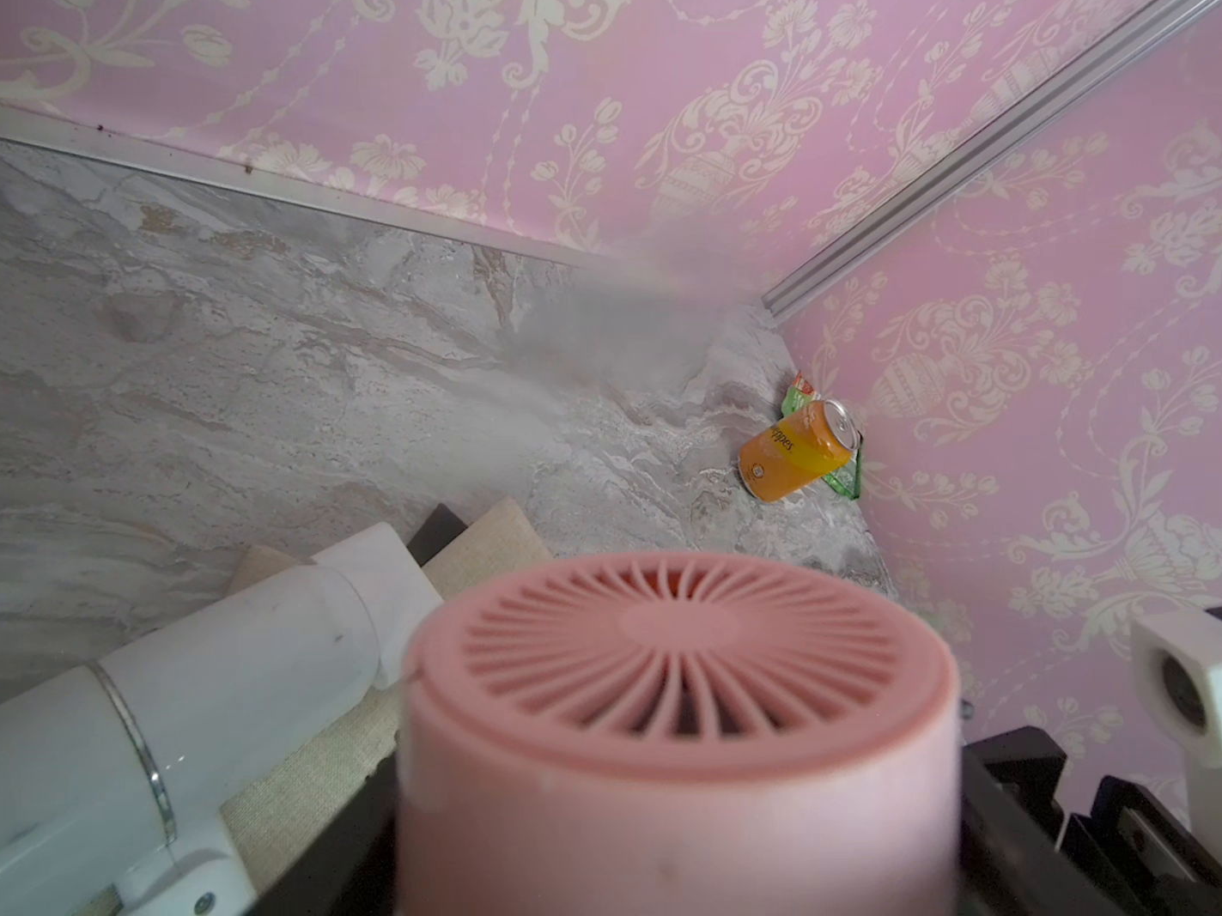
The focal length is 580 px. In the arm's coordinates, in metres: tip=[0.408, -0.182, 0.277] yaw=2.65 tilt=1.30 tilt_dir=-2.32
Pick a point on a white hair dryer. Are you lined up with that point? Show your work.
White hair dryer: pixel (84, 781)
Where the gripper would land if it went straight down: (676, 719)
Error right in the picture ≈ -0.063 m
Error up in the picture ≈ 0.009 m, after correcting for the viewing angle (in raw pixels, the point is below the landing spot)
Picture right, in the arm's axes = (cos(yaw), sin(yaw)) = (cos(2.65), sin(2.65)) = (-0.882, 0.472)
Picture up, in the arm's axes = (-sin(yaw), cos(yaw)) = (-0.472, -0.882)
Move = error right × picture right + error up × picture up = -0.063 × (-0.882, 0.472) + 0.009 × (-0.472, -0.882) = (0.051, -0.038) m
Goal = tip + move = (0.408, -0.182) + (0.051, -0.038) = (0.459, -0.220) m
Distance to move = √(0.051² + (-0.038)²) = 0.064 m
Lined up (within 0.02 m)? 0.064 ≥ 0.02, so no
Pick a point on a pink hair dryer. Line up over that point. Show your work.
Pink hair dryer: pixel (720, 677)
Where the gripper would land if it went straight down: (676, 719)
Error right in the picture ≈ -0.018 m, after correcting for the viewing angle (in raw pixels, the point is right of the landing spot)
Error up in the picture ≈ -0.003 m
Picture right, in the arm's axes = (cos(yaw), sin(yaw)) = (cos(2.65), sin(2.65)) = (-0.882, 0.472)
Picture up, in the arm's axes = (-sin(yaw), cos(yaw)) = (-0.472, -0.882)
Move = error right × picture right + error up × picture up = -0.018 × (-0.882, 0.472) + (-0.003) × (-0.472, -0.882) = (0.017, -0.006) m
Goal = tip + move = (0.408, -0.182) + (0.017, -0.006) = (0.425, -0.188) m
Distance to move = √(0.017² + (-0.006)²) = 0.018 m
Lined up before moving (within 0.02 m)? 0.018 < 0.02, so yes
